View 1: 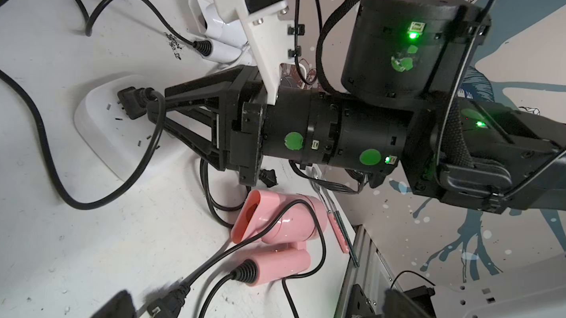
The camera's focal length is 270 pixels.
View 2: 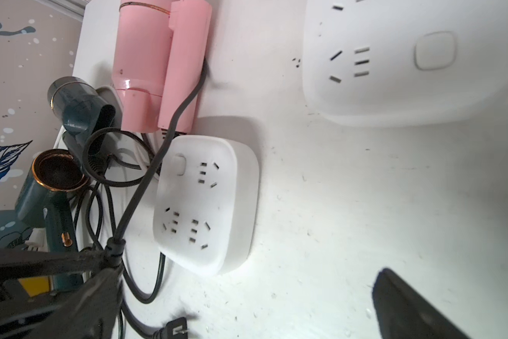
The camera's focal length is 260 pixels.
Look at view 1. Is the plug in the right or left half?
left
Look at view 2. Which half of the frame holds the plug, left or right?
left
